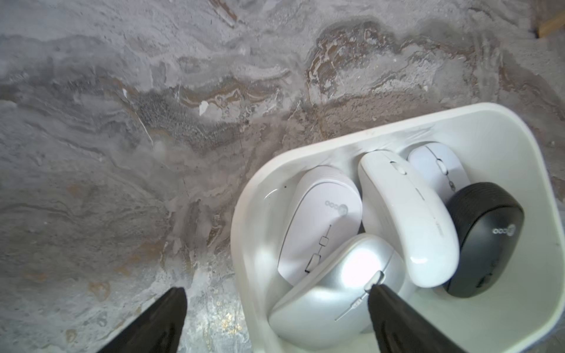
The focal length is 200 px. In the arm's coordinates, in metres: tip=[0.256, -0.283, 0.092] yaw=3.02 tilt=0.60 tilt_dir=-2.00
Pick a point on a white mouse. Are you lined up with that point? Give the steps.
White mouse: at (432, 158)
Spot straight below the gripper: (260, 253)
Error right in the picture ≈ 0.159 m
Error up in the picture ≈ 0.078 m
Picture right, in the arm's axes = (cos(yaw), sin(yaw)) = (cos(3.02), sin(3.02)) = (-0.993, 0.121)
Picture up, in the arm's axes = (-sin(yaw), cos(yaw)) = (-0.121, -0.993)
Move = error right · picture right + error up · picture up = 0.159 · (-0.993, 0.121) + 0.078 · (-0.121, -0.993) = (-0.167, -0.058) m
Target = tip + move = (0.256, -0.283) + (-0.167, -0.058) = (0.089, -0.341) m
Length of the move = √((-0.167)² + (-0.058)²) = 0.177 m
Lined up (within 0.02 m)? 0.177 ≥ 0.02, so no
